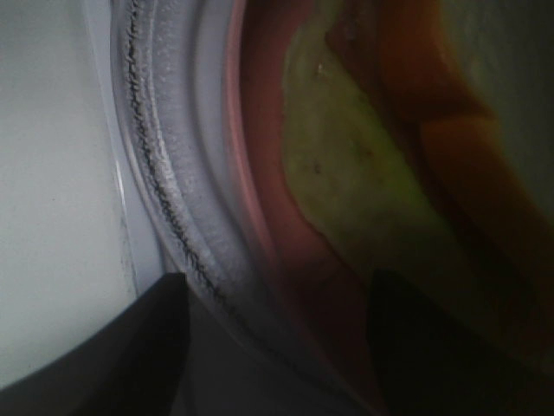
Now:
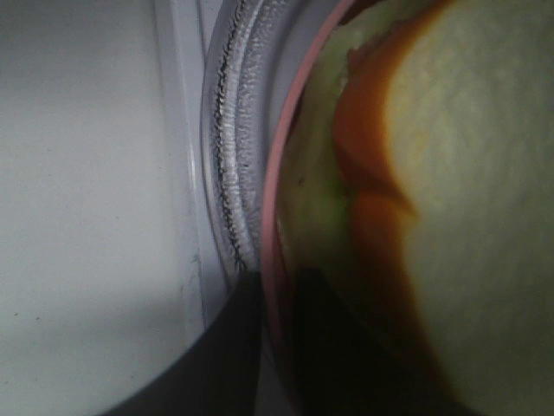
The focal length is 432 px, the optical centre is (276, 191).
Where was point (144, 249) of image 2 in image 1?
[85, 250]
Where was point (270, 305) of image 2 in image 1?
moved
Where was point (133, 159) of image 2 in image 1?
[65, 160]
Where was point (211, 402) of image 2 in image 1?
on the gripper
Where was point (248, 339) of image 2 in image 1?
on the gripper
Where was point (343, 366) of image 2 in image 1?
on the gripper
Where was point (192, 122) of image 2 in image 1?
[107, 112]
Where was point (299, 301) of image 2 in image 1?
on the gripper
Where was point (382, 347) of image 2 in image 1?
on the gripper
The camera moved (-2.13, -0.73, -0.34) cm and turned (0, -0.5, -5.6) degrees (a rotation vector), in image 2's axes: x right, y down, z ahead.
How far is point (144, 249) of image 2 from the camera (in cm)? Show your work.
Same point in image 1: (85, 250)
Lens distortion: small
Without the rotation = (85, 250) rotated by (0, 0.5, 5.6) degrees = (85, 231)
Parallax in x = 85 - 144 = -59 px
Pixels from centre = 85 - 276 = -191 px
Depth = (focal length * move right - pixels from centre * move ahead) / parallax = (432 * (-2.13) - (-191) * (-0.34)) / (-59) = (-920.16 - 64.94) / (-59) = -985.1 / (-59) = 16.7 cm
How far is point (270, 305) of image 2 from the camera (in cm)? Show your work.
Same point in image 1: it moved, so can't triangulate
Depth ~ 11.3 cm
